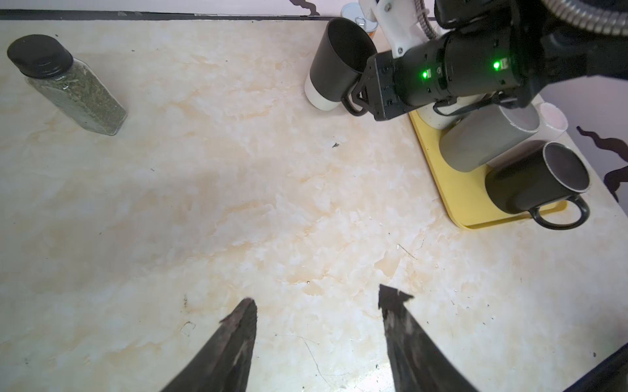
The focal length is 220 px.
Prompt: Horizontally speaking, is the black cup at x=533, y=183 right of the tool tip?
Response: yes

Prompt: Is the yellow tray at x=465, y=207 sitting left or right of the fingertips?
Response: My answer: right.

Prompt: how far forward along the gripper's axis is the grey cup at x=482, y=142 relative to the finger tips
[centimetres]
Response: Roughly 26.9 cm ahead of the tips.

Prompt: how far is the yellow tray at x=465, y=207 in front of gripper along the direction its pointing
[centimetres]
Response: Approx. 25.8 cm.

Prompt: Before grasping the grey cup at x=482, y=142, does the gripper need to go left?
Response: no

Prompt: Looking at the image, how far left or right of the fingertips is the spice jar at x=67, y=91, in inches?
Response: 10.5 in left, roughly.

